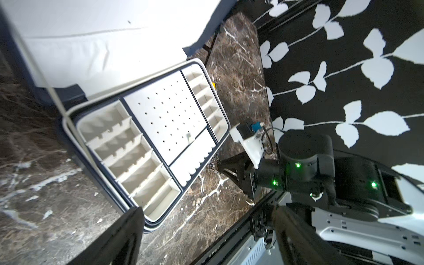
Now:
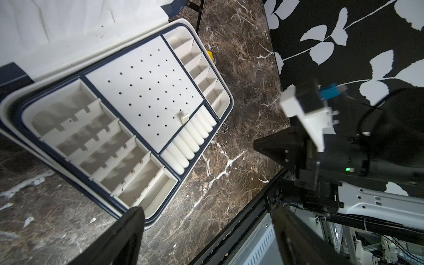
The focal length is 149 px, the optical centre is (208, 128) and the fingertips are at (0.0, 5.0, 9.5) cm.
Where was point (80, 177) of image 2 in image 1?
[109, 178]
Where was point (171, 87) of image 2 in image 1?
[183, 111]
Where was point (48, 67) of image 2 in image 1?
[98, 89]
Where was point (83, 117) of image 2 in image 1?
[117, 129]
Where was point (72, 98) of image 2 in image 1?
[111, 114]
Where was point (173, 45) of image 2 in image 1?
[188, 78]
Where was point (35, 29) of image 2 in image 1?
[99, 63]
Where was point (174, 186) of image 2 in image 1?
[177, 196]
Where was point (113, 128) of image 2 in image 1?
[137, 141]
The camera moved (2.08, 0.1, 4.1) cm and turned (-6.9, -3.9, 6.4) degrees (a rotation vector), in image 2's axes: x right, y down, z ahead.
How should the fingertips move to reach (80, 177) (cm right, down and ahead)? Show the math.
In image 1: (109, 178)
Lens distortion: small
With the camera's turn undone = (109, 178) rotated by (6.9, 3.9, -6.4) degrees = (131, 166)
Shift in x = 131 - 80 = 51 px
Pixels from centre = 131 - 208 = -77 px
Depth = (focal length * move right - pixels from centre * move ahead) / shift = (149 * 2.08 - (-77) * 4.1) / 51 = (309.92 - (-315.7)) / 51 = 625.62 / 51 = 12.3 cm
Right of the camera: about -10.6 cm
Down from the camera: about 3.8 cm
Offset = (right, down, depth) - fingertips = (-10.6, 3.8, 12.3) - (0.0, 5.0, 9.5) = (-10.6, -1.2, 2.8) cm
Would the fingertips close on that exact spot? no
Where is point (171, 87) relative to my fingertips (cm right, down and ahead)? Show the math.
In image 1: (183, 111)
Lens distortion: small
With the camera's turn undone = (183, 111) rotated by (6.9, 3.9, -6.4) degrees = (190, 95)
Shift in x = 190 - 171 = 19 px
Pixels from centre = 190 - 208 = -18 px
Depth = (focal length * move right - pixels from centre * move ahead) / shift = (149 * 2.08 - (-18) * 4.1) / 19 = (309.92 - (-73.8)) / 19 = 383.72 / 19 = 20.2 cm
Right of the camera: about -5.1 cm
Down from the camera: about -5.3 cm
Offset = (right, down, depth) - fingertips = (-5.1, -5.3, 20.2) - (0.0, 5.0, 9.5) = (-5.1, -10.3, 10.7) cm
Would the fingertips close on that exact spot? no
